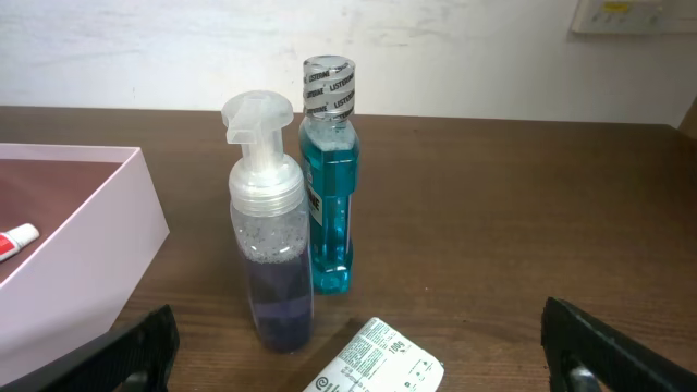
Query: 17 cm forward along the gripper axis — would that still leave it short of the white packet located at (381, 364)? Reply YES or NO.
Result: NO
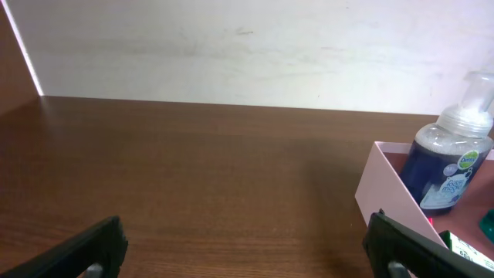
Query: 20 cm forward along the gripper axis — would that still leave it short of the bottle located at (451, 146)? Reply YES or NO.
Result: NO
